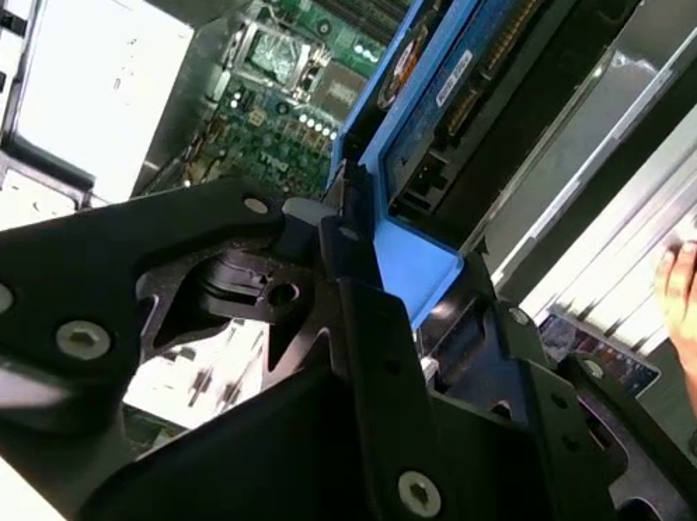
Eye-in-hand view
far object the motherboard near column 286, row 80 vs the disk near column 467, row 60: the motherboard
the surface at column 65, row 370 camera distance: 6.4 cm
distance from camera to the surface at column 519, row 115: 12.8 cm
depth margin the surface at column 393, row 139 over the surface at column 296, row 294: 4.5 cm
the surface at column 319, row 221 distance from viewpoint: 12.2 cm
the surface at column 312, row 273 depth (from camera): 11.1 cm
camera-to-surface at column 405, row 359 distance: 8.5 cm
